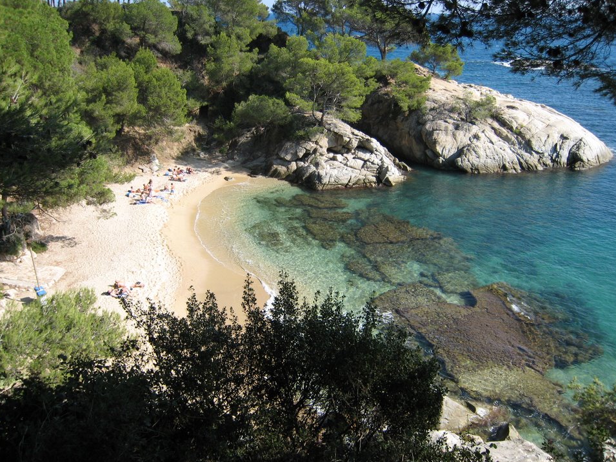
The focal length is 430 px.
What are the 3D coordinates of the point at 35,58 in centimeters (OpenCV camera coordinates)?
(-1231, -780, 1918)

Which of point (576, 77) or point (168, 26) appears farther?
point (168, 26)

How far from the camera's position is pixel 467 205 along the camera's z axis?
28054 millimetres

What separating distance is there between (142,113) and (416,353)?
1023 inches

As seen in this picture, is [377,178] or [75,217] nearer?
[75,217]

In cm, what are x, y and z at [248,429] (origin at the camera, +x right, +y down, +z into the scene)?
(-92, 306, 659)

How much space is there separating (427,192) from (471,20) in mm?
23593

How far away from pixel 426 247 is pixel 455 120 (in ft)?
55.8

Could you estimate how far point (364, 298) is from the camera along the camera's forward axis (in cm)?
1786

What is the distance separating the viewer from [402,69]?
36975mm

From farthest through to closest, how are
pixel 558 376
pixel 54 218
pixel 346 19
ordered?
pixel 346 19, pixel 54 218, pixel 558 376

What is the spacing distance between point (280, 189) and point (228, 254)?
9.96 meters

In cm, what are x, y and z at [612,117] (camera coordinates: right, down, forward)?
(3340, -1246, 4719)

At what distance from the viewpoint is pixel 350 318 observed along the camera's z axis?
8.08 metres

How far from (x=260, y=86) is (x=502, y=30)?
1208 inches

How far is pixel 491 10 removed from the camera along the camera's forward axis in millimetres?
7358

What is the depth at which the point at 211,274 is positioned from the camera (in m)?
19.0

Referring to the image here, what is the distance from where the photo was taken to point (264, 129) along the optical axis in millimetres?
35139

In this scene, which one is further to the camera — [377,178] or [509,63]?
[377,178]

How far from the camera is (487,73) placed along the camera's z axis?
7144 cm

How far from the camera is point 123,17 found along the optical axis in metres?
36.2

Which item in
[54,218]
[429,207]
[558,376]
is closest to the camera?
[558,376]

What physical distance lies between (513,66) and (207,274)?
14736mm
